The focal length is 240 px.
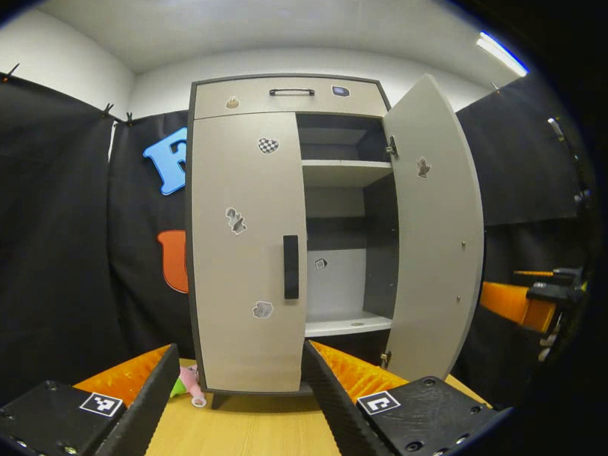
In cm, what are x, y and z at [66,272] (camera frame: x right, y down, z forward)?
(-85.7, 17.4, 53.8)

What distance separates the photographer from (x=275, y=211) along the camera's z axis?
1.674 feet

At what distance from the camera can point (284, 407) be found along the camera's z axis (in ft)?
1.870

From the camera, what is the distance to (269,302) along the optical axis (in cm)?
50.4

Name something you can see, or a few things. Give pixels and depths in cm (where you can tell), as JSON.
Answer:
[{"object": "wooden table", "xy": [248, 450]}, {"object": "drawer", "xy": [285, 96], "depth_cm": 53.0}, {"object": "double-door shoe cabinet", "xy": [285, 233], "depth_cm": 51.2}]

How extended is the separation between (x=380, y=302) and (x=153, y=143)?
1.197 metres

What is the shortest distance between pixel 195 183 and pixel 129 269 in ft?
2.418

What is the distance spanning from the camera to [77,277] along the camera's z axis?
59.0 cm

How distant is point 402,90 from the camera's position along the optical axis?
140.0cm

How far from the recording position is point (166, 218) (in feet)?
3.017

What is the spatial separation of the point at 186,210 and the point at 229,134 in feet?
0.748

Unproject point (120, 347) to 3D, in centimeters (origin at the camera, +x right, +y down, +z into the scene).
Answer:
(-81.4, 63.9, 73.3)

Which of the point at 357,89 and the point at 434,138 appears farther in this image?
the point at 357,89

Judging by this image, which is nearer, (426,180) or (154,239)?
(426,180)

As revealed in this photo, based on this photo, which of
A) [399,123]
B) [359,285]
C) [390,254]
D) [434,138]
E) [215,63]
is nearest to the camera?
[434,138]

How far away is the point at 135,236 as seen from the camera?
872mm

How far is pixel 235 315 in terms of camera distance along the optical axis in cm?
49.1

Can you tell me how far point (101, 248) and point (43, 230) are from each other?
31.1 cm
